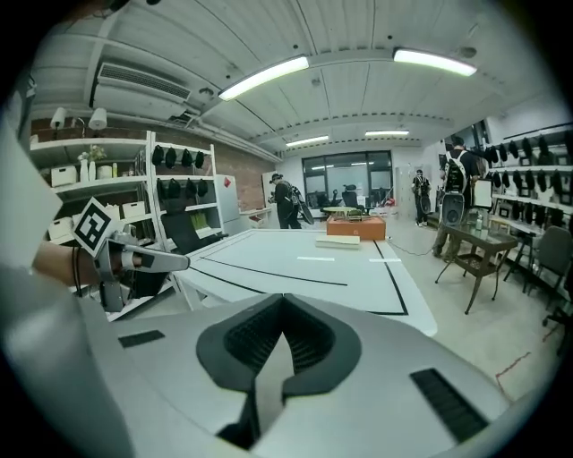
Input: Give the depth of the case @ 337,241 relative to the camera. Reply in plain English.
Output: About 1.6 feet from the camera.
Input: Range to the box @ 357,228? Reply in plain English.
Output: About 1.7 feet.
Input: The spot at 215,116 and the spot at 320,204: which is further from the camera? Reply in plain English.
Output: the spot at 320,204
